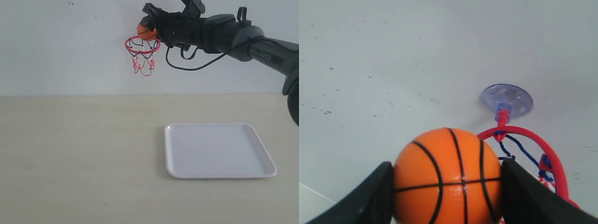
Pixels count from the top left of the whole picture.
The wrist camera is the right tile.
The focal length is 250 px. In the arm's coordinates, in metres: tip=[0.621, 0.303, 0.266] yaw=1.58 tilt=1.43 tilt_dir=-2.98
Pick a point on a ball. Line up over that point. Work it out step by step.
Ball: at (446, 185)
Going straight down, the gripper lands at: (445, 178)
Gap right in the image ~ 0.012 m
Gap up in the image ~ -0.019 m
Image right, in the arm's axes = (cos(yaw), sin(yaw)) = (cos(1.58), sin(1.58)) = (-0.009, 1.000)
Image up, in the arm's axes = (-sin(yaw), cos(yaw)) = (-1.000, -0.009)
Move = gap right * image right + gap up * image up = 0.012 * (-0.009, 1.000) + (-0.019) * (-1.000, -0.009) = (0.019, 0.012) m
New position = tip + move = (0.621, 0.303) + (0.019, 0.012) = (0.640, 0.315) m
Length of the move = sqrt(0.019**2 + 0.012**2) = 0.022 m
Lined up already (within 0.02 m)? 0.022 >= 0.02, so no
